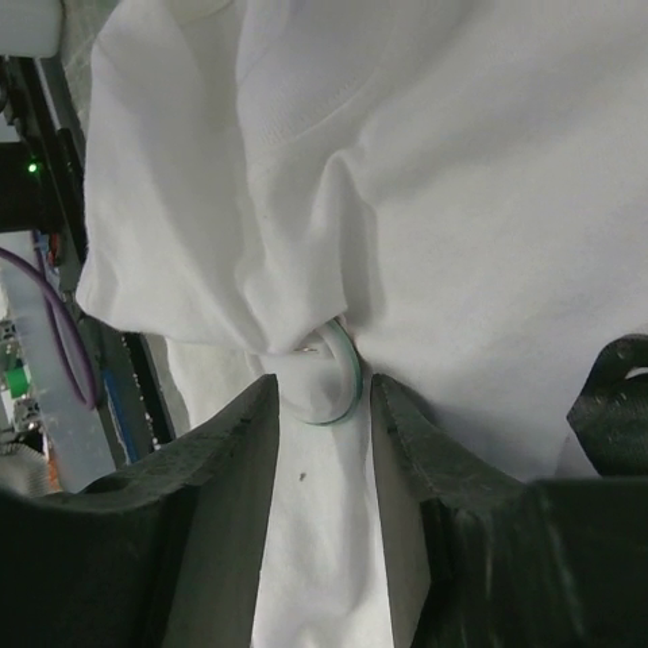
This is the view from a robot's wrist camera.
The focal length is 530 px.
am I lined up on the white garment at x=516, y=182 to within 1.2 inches no
